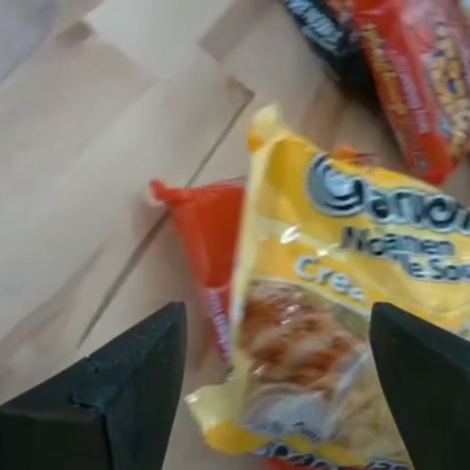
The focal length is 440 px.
If the left and right halves of the photo were swapped, would the dark packet @ (327, 31) end up in the left half? Answer: yes
After applying np.flipud to the image, which would appear lower, the dark packet @ (327, 31) or the yellow packet @ (358, 239)? Answer: the dark packet
Should someone push the dark packet @ (327, 31) leftward, as the camera sees it, to bring it within the gripper's reach? Answer: yes
